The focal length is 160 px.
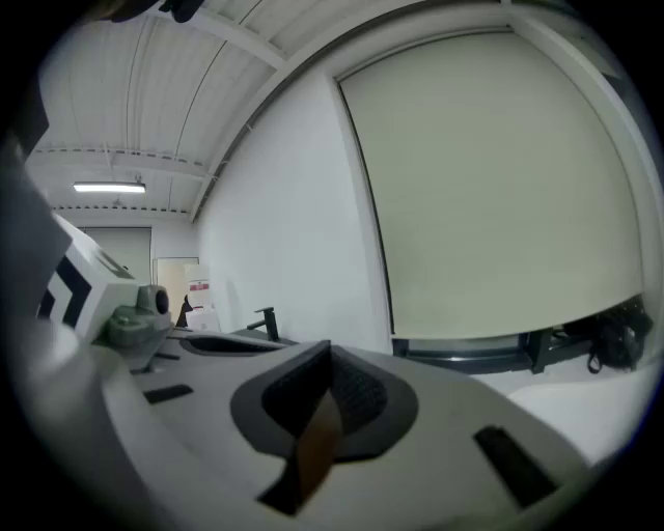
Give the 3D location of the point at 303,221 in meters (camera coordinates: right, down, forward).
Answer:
(-0.141, -0.207, 0.745)

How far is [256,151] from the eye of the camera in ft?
3.44

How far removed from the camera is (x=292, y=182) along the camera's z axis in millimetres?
789

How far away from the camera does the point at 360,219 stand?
586 mm

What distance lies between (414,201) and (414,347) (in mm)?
666

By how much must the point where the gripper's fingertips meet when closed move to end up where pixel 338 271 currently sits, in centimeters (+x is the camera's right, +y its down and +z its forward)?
(3.4, -2.2, 53.1)

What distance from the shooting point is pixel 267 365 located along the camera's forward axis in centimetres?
6.4

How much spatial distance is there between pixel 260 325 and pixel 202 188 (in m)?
2.56

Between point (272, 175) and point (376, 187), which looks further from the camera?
point (272, 175)

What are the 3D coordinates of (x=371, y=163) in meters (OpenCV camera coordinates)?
(0.196, -0.495, 0.683)

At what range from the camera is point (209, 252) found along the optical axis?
1.93 m

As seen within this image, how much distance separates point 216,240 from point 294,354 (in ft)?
7.04

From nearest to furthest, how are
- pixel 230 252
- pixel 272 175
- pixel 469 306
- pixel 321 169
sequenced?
pixel 469 306
pixel 321 169
pixel 272 175
pixel 230 252

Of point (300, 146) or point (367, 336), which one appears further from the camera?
point (300, 146)

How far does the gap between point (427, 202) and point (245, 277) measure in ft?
4.23

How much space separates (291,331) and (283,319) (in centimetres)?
8.2

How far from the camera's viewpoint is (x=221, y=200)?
5.126 ft

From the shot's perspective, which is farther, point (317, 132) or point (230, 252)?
point (230, 252)

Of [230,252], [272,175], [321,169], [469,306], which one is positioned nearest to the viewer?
[469,306]

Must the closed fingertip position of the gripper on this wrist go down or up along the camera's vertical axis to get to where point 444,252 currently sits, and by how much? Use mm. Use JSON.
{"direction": "up", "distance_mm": 96}

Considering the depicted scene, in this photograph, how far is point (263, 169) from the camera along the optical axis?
975 mm

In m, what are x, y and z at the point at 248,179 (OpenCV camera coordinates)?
(-0.691, -0.693, 1.115)

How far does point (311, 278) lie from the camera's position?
72.6 cm

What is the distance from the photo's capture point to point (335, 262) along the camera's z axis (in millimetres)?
643

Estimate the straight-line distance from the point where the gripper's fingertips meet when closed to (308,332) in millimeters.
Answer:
727

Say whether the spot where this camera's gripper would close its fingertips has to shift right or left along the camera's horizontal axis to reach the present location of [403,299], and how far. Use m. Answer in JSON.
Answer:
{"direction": "right", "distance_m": 0.313}

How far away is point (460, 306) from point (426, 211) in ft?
1.31
